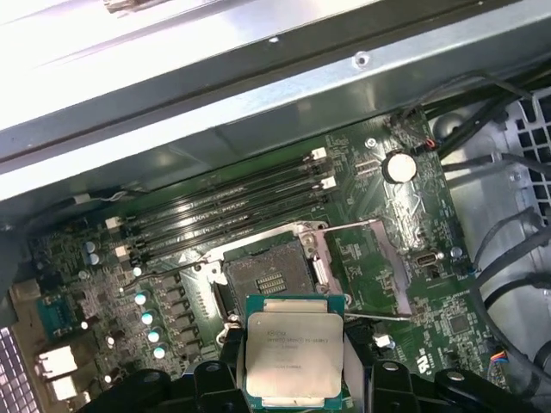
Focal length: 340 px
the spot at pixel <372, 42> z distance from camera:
3.8 in
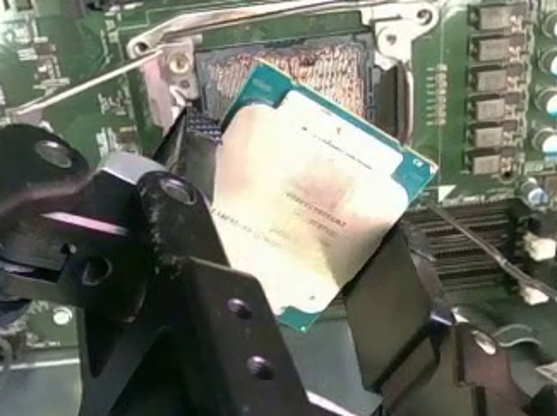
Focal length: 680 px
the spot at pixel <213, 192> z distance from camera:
5.7 in
